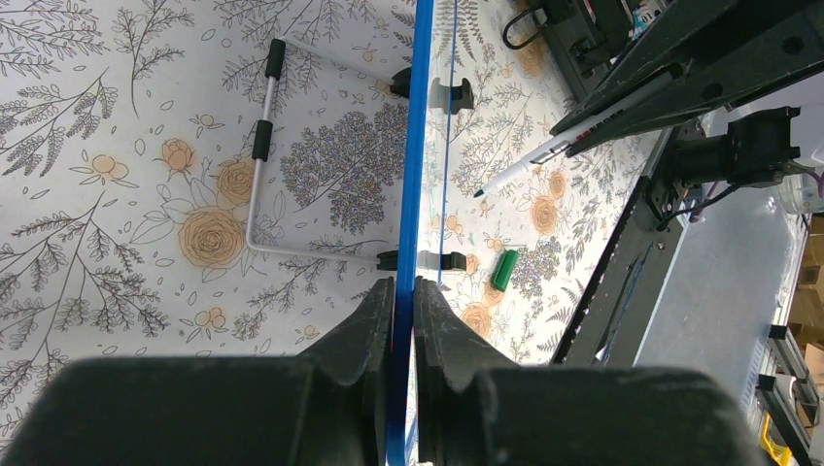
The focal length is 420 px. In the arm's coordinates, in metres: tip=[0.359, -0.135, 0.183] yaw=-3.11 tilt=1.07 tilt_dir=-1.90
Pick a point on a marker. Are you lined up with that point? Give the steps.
Marker: at (556, 146)
Where the gripper would land, going straight down: (279, 281)
Offset right in the image ~ 0.120 m
Offset up in the image ~ 0.080 m
Image right, in the arm's axes = (cos(yaw), sin(yaw)) = (cos(-3.11), sin(-3.11)) = (-1.000, -0.032)
Image up, in the arm's axes = (-sin(yaw), cos(yaw)) = (0.032, -1.000)
Move = offset right * image right + offset up * image up = 0.120 * (-1.000, -0.032) + 0.080 * (0.032, -1.000) = (-0.117, -0.084) m
New position = tip + move = (0.359, -0.135) + (-0.117, -0.084) = (0.242, -0.219) m
Distance to move = sqrt((-0.117)**2 + (-0.084)**2) = 0.144 m
Lined up (within 0.02 m)? 0.144 >= 0.02, so no
